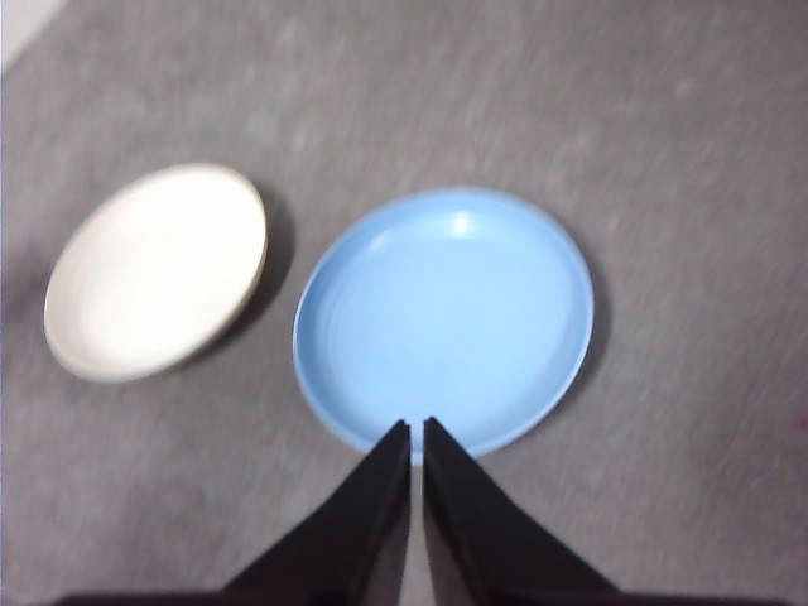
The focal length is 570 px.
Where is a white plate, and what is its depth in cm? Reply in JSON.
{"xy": [158, 270], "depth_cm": 48.6}
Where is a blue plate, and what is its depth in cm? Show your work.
Pixel: (445, 309)
Edge pixels: (293, 340), (592, 308)
Span in pixels = √((592 - 293)² + (340 - 308)²) = 301 px
Real span ≈ 19.9 cm
Depth = focal length × real span / span in pixels = 570 × 19.9 / 301 = 37.7 cm
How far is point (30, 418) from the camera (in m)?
0.452
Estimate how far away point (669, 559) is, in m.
0.295
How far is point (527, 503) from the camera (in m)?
0.327
